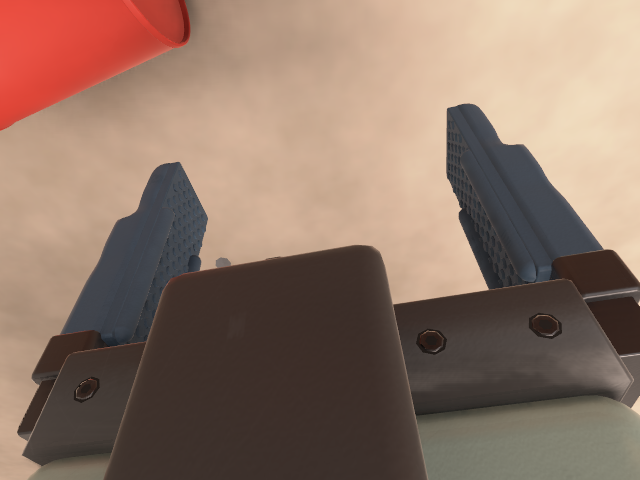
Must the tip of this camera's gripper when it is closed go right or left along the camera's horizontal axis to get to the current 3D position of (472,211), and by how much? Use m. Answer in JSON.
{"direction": "right", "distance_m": 0.048}

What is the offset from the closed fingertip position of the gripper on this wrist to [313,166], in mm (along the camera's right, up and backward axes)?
(-3, 27, -153)

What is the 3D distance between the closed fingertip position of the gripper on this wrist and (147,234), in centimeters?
6.4

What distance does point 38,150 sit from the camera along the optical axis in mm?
292

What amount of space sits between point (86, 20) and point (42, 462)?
173 mm

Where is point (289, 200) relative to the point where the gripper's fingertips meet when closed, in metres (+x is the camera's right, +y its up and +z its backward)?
(-0.023, 0.004, -0.173)

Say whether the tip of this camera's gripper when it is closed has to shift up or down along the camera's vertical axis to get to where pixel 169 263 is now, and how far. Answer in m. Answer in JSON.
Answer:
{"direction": "down", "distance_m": 0.034}

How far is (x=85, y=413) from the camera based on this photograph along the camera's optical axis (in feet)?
0.234

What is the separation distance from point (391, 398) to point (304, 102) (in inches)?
10.14

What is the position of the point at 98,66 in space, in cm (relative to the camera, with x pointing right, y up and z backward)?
(-10.4, 8.1, -19.6)

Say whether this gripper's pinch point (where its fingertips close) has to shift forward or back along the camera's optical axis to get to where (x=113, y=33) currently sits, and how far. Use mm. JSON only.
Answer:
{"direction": "forward", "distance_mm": 25}

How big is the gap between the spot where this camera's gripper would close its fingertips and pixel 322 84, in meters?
0.132

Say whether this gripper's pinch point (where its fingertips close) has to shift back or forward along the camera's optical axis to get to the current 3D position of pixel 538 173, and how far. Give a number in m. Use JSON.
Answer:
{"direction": "back", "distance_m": 0.049}

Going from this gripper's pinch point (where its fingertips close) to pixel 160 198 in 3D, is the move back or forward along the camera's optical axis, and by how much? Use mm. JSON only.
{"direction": "back", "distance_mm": 20}

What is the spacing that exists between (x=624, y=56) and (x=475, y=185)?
0.233m

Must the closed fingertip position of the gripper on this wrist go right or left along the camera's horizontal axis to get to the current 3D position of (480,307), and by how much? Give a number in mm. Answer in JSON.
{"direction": "right", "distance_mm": 28}

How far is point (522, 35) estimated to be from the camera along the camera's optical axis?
251 millimetres

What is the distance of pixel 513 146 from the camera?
0.117 metres

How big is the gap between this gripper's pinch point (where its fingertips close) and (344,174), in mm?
161

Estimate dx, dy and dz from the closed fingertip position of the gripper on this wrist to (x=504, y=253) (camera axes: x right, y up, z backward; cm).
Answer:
(4.7, -3.0, 5.2)
